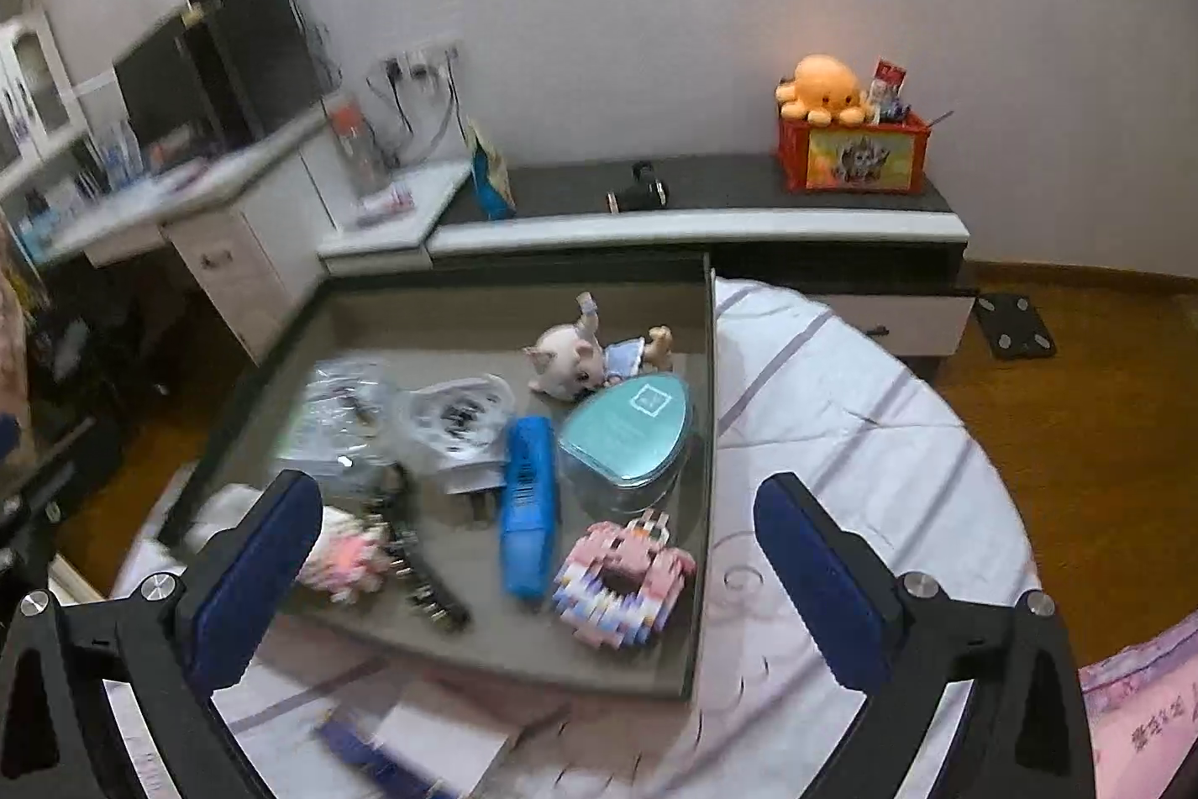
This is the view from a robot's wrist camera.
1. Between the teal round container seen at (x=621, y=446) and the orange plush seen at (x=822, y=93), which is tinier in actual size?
teal round container
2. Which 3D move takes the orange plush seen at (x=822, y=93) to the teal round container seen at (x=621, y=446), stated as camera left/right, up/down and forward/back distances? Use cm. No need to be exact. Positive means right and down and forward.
-53, 52, -60
